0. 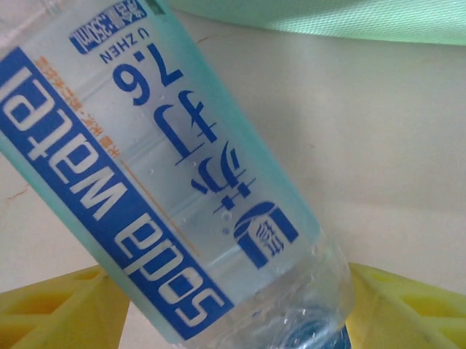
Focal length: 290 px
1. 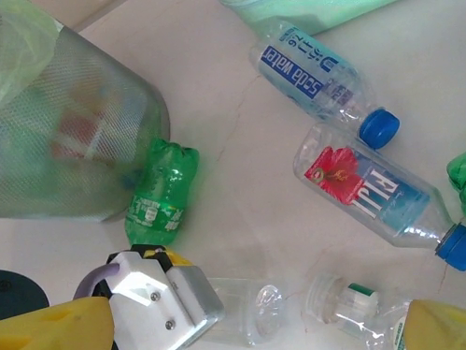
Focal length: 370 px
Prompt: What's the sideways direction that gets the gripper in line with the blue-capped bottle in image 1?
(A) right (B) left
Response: A

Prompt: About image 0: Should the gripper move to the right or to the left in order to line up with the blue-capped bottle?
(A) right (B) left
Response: B

